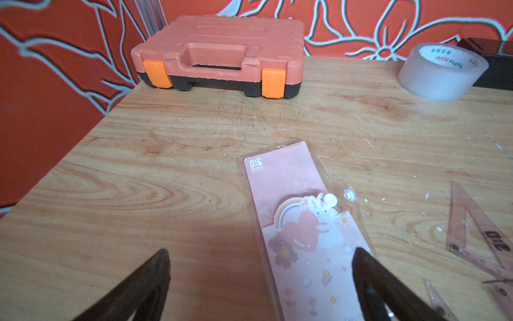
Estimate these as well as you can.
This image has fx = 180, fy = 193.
Prompt: I want to know the distance between the gripper fingertips and the pink ruler set pouch located at x=294, y=200. Give it in mm. Number only.
Response: 86

Prompt: I want to know the distance between the gripper fingertips and the tape roll located at x=441, y=69. Give it in mm. Number only.
Response: 354

Prompt: I want to know the distance between the gripper fingertips and the orange tool case located at x=219, y=53. Give it in mm. Number only.
Response: 292

